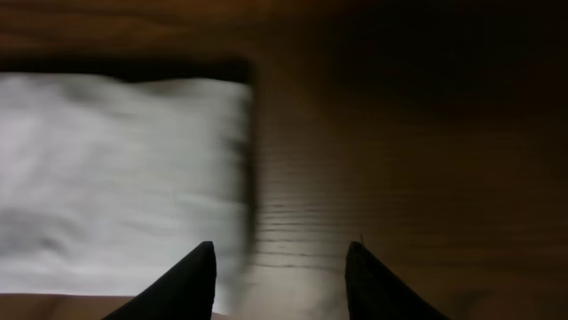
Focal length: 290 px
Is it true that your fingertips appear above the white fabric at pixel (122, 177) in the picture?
No
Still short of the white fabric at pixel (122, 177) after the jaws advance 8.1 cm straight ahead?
Yes
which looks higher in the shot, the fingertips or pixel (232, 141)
Pixel (232, 141)
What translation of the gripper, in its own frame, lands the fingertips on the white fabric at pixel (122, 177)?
11.8 cm left; 2.9 cm down; 11.4 cm forward
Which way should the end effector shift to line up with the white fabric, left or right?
Left
